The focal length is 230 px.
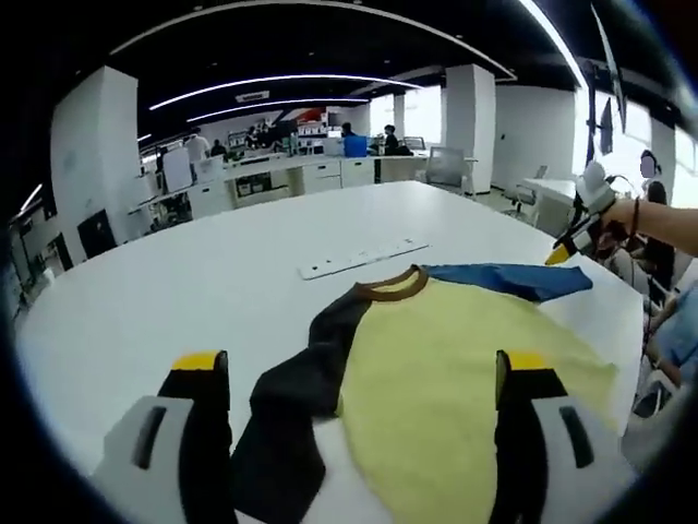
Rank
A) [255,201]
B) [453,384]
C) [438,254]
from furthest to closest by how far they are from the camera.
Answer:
[255,201] > [438,254] > [453,384]

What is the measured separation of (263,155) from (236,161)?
25.74 inches

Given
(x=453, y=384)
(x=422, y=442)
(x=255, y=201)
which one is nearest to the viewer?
(x=422, y=442)

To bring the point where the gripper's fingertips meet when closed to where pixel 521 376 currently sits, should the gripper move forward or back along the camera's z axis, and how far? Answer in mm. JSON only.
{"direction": "back", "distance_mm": 60}

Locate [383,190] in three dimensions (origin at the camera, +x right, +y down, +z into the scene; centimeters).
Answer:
(10.2, -29.2, 97.6)

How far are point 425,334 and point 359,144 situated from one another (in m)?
2.483

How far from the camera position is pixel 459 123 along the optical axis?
357.5cm

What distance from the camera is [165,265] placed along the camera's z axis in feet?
1.498

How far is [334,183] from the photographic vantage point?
227.6cm

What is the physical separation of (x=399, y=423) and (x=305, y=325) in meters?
0.186

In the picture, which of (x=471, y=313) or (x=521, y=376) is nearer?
(x=521, y=376)

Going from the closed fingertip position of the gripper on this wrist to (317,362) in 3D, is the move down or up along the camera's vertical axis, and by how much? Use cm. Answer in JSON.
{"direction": "down", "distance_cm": 6.6}

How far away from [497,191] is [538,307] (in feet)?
16.483

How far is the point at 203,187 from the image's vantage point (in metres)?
1.586

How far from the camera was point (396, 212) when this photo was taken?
0.717 m

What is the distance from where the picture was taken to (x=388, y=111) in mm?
5911

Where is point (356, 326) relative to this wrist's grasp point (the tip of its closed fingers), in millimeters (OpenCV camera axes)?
(-3, 43, 177)

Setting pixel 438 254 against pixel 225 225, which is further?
pixel 225 225

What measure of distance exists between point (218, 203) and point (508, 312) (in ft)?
7.032

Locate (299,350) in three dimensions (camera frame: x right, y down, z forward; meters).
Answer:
(-0.078, 0.120, 0.272)

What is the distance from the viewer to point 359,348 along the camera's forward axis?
0.273m

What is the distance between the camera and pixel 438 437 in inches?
6.47

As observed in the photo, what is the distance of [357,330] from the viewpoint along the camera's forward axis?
298 millimetres

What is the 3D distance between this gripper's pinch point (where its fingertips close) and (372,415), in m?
0.130

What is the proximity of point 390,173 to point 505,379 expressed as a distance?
3.696 m

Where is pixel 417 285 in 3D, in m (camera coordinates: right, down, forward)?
(0.096, 0.047, 0.378)
